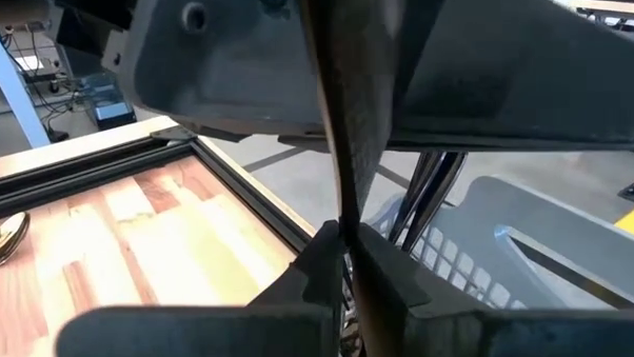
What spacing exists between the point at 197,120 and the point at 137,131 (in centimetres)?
66.0

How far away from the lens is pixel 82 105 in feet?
8.143

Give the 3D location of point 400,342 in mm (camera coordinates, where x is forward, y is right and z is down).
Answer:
(61, 15, 29)

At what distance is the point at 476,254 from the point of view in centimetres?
19.3

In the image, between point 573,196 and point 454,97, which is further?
point 573,196

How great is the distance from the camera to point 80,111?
7.956ft

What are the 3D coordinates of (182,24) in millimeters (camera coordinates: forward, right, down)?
(55, -22, -25)

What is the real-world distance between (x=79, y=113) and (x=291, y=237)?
2.643 meters

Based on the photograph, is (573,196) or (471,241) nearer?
(471,241)

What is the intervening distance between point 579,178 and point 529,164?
240mm

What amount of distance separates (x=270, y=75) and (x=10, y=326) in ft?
1.298

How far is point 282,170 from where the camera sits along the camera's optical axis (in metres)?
1.844

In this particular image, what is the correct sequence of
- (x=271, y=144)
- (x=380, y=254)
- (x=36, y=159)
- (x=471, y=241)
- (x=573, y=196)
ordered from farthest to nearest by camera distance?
(x=271, y=144)
(x=573, y=196)
(x=36, y=159)
(x=471, y=241)
(x=380, y=254)

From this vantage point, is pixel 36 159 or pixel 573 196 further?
pixel 573 196

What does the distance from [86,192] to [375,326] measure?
530 millimetres

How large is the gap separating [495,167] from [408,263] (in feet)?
6.714

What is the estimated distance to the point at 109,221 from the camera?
1.408ft

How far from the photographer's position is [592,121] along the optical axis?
0.056m

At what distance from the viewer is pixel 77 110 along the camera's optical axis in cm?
242.5

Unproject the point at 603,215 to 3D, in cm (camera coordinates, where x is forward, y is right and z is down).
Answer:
(152.9, 128.8, 16.6)

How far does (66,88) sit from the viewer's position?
2681 mm

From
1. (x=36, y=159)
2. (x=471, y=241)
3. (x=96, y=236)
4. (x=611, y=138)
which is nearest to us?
(x=611, y=138)

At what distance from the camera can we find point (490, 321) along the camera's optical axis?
3.6cm
